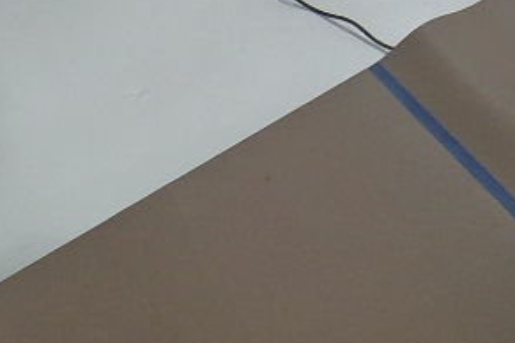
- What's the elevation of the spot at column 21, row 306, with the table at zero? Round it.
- approximately 0 cm
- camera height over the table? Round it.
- approximately 50 cm
